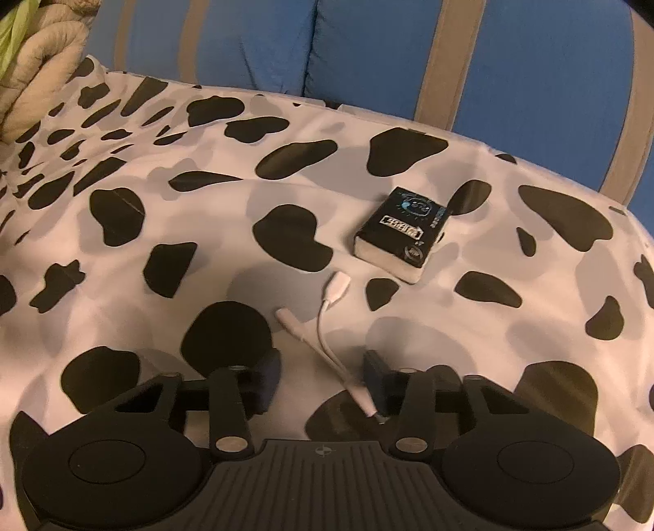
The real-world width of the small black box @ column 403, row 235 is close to 1.9 inches.
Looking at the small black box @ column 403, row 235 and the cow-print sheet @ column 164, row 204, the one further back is the cow-print sheet.
